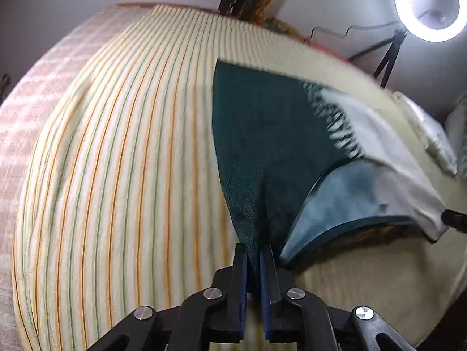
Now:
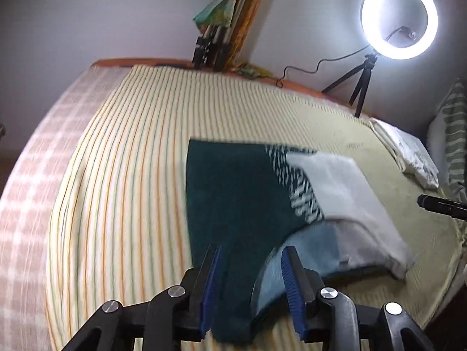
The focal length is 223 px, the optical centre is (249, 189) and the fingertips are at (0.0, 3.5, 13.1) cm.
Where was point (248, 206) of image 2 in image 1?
[283, 133]
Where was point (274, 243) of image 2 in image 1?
[314, 174]
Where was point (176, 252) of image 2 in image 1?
[191, 177]
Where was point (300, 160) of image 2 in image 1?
[336, 98]
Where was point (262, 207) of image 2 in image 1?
[300, 136]
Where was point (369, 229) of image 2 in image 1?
[405, 182]
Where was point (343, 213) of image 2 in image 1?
[382, 158]
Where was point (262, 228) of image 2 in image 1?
[300, 157]
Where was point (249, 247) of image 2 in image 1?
[287, 174]
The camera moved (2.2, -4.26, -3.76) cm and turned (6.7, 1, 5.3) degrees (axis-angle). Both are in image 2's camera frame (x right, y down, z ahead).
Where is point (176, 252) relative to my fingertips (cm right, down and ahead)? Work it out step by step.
Same point in image 1: (191, 177)
Lens distortion: too large to triangulate
Depth ≈ 18.6 cm
Right of the camera ≈ -6.5 cm
Down from the camera ≈ 5.6 cm
From the fingertips = (right, down, depth) − fingertips = (-6.5, 5.6, 18.6) − (0.0, 3.5, 13.1) = (-6.5, 2.1, 5.5) cm
Would the fingertips close on that exact spot? no
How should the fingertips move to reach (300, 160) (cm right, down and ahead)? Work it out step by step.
Same point in image 1: (336, 98)
Lens distortion: too large to triangulate
Depth ≈ 28.4 cm
Right of the camera ≈ 6.7 cm
Down from the camera ≈ -3.8 cm
From the fingertips = (right, down, depth) − fingertips = (6.7, -3.8, 28.4) − (0.0, 3.5, 13.1) = (6.7, -7.3, 15.3) cm
Would the fingertips close on that exact spot? no
